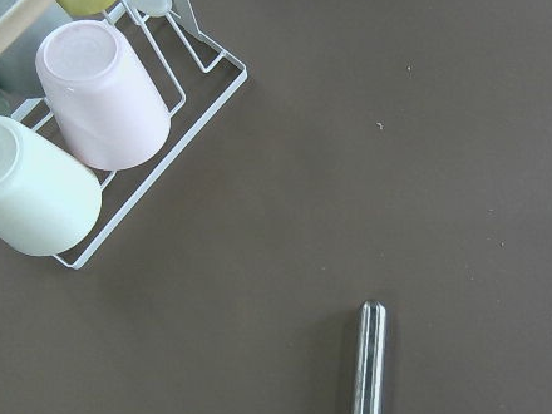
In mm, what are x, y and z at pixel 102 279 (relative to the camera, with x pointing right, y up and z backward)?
(-143, -60, -497)

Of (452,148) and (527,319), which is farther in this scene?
(452,148)

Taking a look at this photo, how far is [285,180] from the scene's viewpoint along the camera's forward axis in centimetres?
51.1

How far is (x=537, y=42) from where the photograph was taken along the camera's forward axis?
1.751 ft

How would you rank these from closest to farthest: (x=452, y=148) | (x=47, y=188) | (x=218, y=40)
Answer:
1. (x=47, y=188)
2. (x=452, y=148)
3. (x=218, y=40)

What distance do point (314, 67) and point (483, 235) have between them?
0.704ft

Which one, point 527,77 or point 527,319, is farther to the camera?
point 527,77

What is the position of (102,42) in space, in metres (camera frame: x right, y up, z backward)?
(-0.106, 0.101, -0.370)

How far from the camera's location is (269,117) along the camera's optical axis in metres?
0.526

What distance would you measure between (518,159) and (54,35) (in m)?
0.382

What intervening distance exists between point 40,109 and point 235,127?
0.170 meters

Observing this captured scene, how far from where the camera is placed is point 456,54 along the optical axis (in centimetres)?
53.4

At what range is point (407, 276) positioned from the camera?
48.7cm

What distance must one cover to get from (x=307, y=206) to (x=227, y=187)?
0.235 ft

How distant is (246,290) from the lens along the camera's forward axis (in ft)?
1.605

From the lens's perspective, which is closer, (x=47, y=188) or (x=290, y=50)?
(x=47, y=188)

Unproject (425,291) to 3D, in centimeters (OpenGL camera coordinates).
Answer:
(12.6, -7.1, -48.3)

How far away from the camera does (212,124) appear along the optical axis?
20.71 inches

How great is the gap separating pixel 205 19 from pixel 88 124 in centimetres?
21.3

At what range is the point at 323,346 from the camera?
0.476 meters

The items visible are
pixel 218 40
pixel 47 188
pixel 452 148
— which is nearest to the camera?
pixel 47 188

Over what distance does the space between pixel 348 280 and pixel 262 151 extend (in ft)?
0.446

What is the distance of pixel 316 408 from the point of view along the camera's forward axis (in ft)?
1.524
